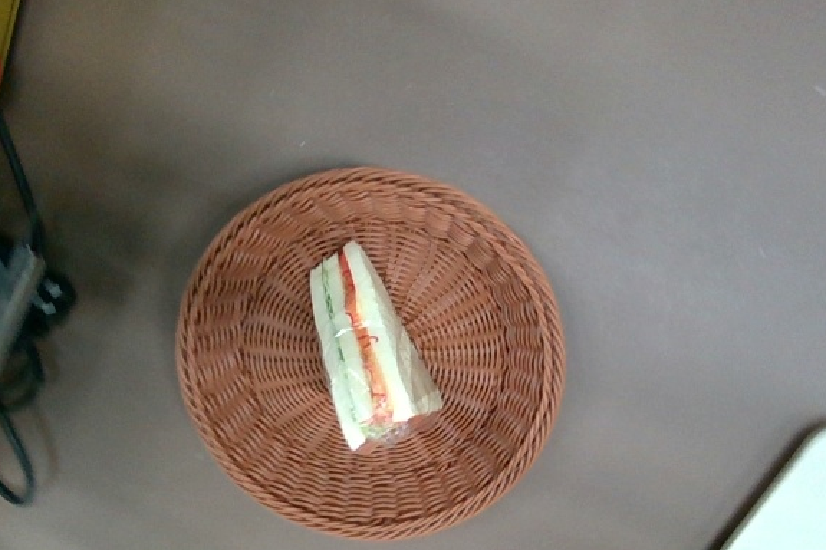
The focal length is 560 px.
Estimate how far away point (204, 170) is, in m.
0.44
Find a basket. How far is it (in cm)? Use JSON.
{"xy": [263, 451], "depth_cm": 46.8}
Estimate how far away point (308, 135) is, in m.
0.43
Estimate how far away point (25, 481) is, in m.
0.52
